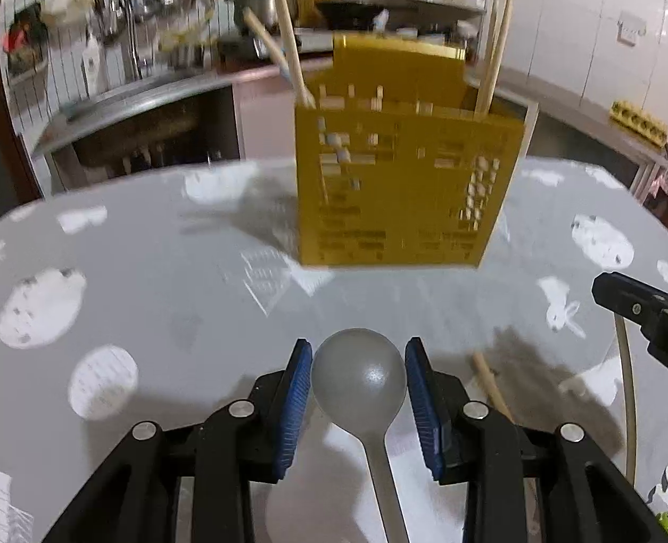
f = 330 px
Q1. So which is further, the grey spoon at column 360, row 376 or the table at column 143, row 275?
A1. the table

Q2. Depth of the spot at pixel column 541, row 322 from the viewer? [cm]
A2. 21.6 cm

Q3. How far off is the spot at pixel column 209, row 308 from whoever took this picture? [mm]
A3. 223 mm

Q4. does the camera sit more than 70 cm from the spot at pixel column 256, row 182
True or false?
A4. false

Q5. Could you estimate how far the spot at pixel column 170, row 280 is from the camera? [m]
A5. 0.239 m

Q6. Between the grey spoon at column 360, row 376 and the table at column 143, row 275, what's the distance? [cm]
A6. 21.3 cm

